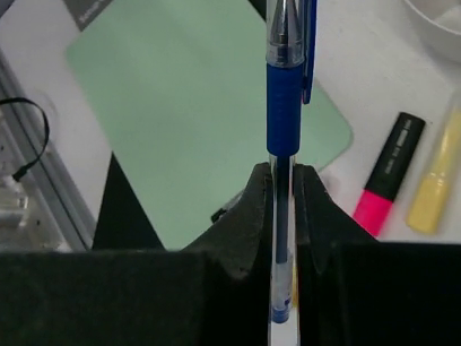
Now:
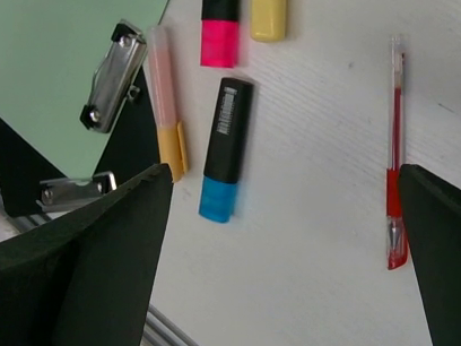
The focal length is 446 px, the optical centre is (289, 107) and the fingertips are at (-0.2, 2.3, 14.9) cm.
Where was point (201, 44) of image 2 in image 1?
[356, 207]
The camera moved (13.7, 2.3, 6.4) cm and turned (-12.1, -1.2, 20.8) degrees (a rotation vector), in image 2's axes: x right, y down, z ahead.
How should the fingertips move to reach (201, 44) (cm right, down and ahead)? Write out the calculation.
In image 1: (356, 207)
Lens distortion: small
With the camera's turn undone = (356, 207) rotated by (12.1, 1.2, -20.8) degrees = (378, 82)
Shift in x = 378 - 201 = 177 px
Pixels from centre = 378 - 289 = 89 px
Depth = (focal length × move right - pixels from centre × move ahead) / shift = (446 × 13.7 - 89 × 6.4) / 177 = (6110.2 - 569.6) / 177 = 5540.6 / 177 = 31.3 cm
Right of the camera = (x - centre x) × depth / focal length = (201 - 289) × 31.3 / 446 = -6.2 cm
Down from the camera = (y - centre y) × depth / focal length = (44 - 107) × 31.3 / 446 = -4.4 cm
Offset = (right, down, depth) - fingertips = (-6.2, -4.4, 31.3) - (-0.2, 2.3, 14.9) = (-6.0, -6.7, 16.4) cm
Is that point where the fingertips would close? no
